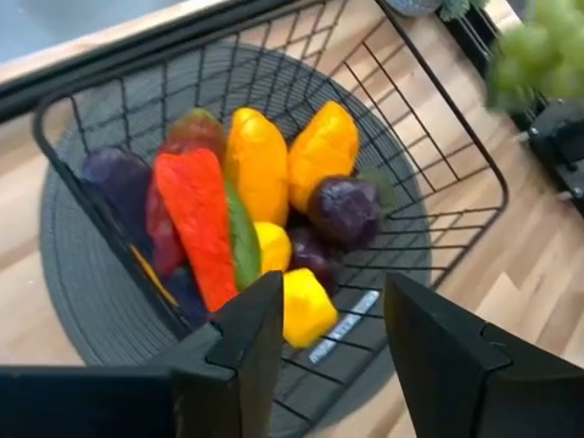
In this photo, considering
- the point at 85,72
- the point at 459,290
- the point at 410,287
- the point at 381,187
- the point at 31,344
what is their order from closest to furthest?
the point at 410,287
the point at 31,344
the point at 85,72
the point at 381,187
the point at 459,290

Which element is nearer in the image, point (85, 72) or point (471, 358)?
point (471, 358)

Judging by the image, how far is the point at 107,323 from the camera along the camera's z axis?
296 mm

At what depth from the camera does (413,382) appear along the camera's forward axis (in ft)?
0.28

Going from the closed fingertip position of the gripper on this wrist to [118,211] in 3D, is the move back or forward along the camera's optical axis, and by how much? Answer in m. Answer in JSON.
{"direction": "forward", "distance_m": 0.131}

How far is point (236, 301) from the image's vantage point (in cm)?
8.5

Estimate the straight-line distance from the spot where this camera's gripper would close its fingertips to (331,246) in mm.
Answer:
217

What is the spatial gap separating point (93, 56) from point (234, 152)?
0.14 metres

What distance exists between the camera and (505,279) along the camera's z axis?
0.47 m

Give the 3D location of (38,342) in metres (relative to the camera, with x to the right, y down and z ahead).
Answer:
(-0.177, 0.086, 0.277)

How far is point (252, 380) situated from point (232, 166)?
0.26 meters

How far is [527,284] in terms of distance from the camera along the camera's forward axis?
48.7cm

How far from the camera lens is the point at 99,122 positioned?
12.97 inches

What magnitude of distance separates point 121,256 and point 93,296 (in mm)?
125

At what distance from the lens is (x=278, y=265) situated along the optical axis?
0.946ft

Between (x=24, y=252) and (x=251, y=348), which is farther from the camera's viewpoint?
(x=24, y=252)

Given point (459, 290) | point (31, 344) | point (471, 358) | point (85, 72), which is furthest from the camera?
point (459, 290)

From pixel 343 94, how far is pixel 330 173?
0.14m

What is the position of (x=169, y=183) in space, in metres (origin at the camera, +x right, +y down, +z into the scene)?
(-0.064, -0.019, 0.209)

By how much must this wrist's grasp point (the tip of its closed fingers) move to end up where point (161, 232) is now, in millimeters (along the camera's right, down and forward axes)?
(-87, -12, 114)

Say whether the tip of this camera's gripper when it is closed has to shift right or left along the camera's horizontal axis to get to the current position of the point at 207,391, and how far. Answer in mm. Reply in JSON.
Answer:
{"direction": "left", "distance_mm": 23}

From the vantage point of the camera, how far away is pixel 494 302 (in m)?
0.46

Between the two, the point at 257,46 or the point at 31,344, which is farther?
the point at 257,46

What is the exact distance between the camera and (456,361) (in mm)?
66

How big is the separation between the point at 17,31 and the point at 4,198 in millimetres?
141

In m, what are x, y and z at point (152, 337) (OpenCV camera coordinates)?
(-0.107, 0.091, 0.305)

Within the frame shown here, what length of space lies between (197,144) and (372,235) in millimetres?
148
